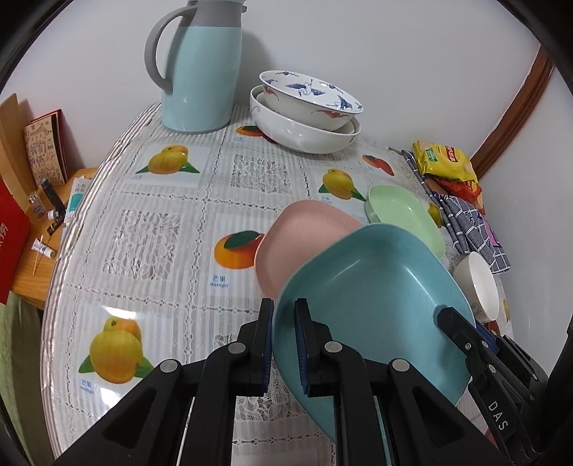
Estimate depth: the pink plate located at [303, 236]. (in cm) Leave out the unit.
24.1

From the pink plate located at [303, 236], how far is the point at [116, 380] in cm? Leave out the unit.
23.8

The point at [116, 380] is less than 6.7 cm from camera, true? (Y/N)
N

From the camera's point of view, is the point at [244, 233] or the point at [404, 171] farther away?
point at [404, 171]

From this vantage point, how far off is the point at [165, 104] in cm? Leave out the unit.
25.7

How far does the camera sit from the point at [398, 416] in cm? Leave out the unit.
4.6

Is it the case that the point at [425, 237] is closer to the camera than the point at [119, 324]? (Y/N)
N

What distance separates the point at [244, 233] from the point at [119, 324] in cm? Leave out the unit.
15.6

